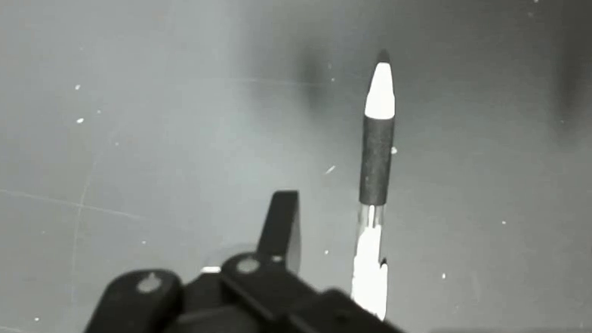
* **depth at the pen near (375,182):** 219 mm
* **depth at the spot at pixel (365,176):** 218 mm
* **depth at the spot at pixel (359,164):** 217 mm
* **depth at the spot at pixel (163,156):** 224 mm
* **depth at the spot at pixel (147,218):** 234 mm
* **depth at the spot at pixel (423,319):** 239 mm
